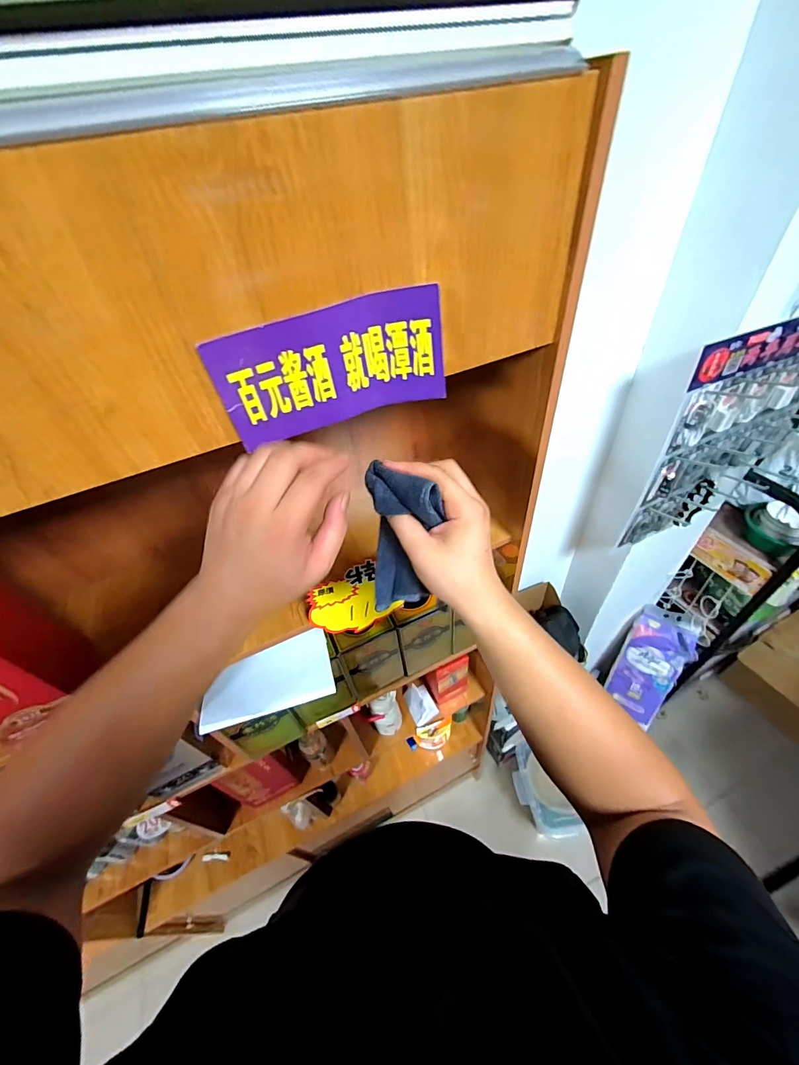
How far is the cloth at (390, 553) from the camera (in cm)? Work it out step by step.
Endpoints: (375, 460), (386, 610)
Physical span ≈ 14.1 cm
Span in pixels = √((386 - 375)² + (610 - 460)²) = 150 px
Focal length ≈ 400 px
Distance from the camera = focal length × physical span / span in pixels = 400 × 14.1 / 150 = 37.6 cm
